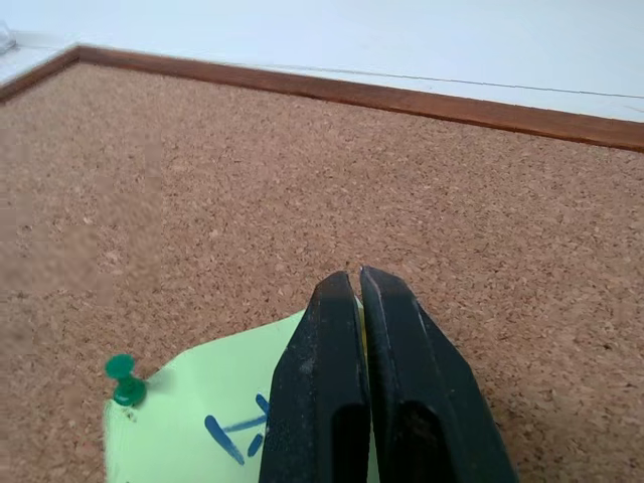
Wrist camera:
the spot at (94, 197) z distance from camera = 16 cm
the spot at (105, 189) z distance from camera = 16 cm
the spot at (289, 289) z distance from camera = 12 cm
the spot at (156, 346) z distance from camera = 11 cm
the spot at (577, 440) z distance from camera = 9 cm
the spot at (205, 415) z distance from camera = 10 cm
